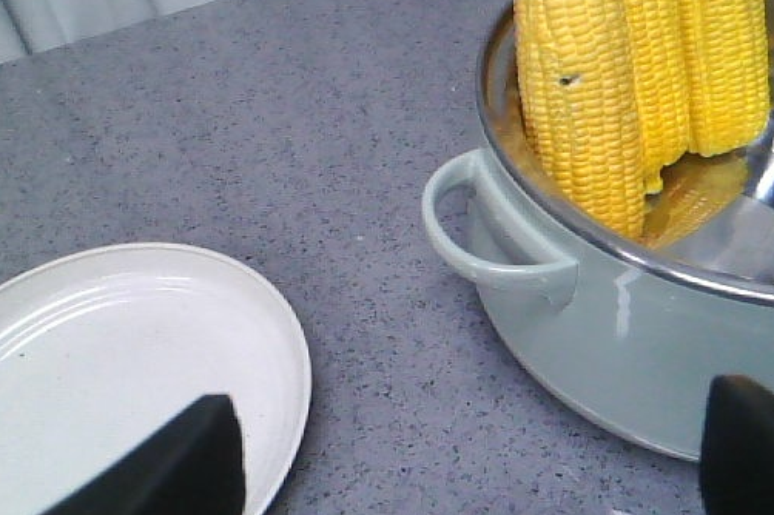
Left or right: where is the cream plate at pixel (x=116, y=333) relative to the jaws?
I'd say left.
If the hand keeps moving straight where it points, how far until the fingertips are level with the cream plate at pixel (x=116, y=333)?
Estimated 25.3 centimeters.
